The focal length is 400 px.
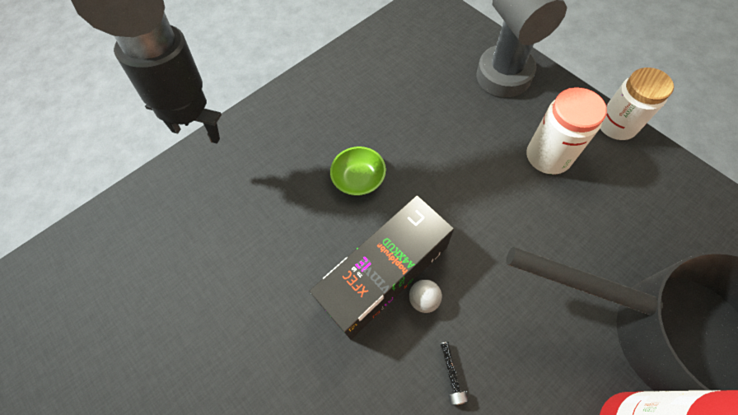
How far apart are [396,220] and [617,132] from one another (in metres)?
0.39

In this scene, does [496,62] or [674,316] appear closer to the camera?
[674,316]

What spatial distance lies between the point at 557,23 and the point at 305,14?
1.53 meters

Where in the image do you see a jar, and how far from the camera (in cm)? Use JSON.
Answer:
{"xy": [636, 102], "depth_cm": 57.0}

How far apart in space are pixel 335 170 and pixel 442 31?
36.1 centimetres

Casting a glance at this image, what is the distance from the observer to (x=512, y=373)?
509 mm

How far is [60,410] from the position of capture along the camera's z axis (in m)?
0.52

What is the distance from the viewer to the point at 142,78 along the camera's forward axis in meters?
0.43

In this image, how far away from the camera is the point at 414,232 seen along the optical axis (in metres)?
0.51

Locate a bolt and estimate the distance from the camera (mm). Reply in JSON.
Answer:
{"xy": [457, 393], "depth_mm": 488}

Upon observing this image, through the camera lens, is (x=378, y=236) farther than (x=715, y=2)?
No

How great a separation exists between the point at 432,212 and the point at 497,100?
0.29 metres

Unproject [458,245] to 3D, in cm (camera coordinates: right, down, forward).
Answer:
(12.9, 5.5, 58.4)

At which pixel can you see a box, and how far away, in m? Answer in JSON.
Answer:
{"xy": [382, 266], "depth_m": 0.497}

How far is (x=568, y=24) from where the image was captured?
1745 mm

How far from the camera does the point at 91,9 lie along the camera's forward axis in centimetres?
34.9

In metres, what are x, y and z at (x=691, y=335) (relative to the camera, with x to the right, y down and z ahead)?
(0.410, 0.163, 0.513)

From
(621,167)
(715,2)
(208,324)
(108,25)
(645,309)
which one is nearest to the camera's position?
(108,25)

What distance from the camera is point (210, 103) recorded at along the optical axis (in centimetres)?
166.6

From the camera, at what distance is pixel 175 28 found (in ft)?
1.45
